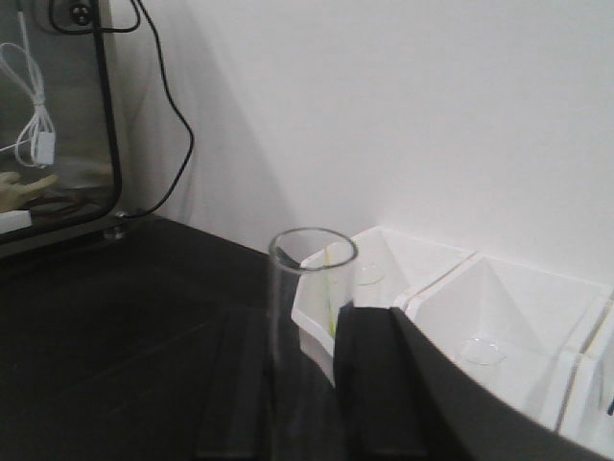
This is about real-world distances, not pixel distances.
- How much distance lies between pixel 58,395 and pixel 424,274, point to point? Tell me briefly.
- As the crow flies, pixel 58,395 to pixel 424,274 is 490 mm.
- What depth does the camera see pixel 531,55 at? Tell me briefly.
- The range from the camera to pixel 531,55 is 553 mm.
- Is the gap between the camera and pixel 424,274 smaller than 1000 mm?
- yes
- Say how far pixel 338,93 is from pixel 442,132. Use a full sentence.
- The actual distance between pixel 338,93 and pixel 442,132 is close to 181 mm.
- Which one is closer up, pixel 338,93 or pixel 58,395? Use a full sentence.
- Weighing pixel 338,93 against pixel 58,395 for camera distance, the nearer is pixel 58,395.
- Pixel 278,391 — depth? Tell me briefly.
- The image puts pixel 278,391 at a depth of 98 mm.
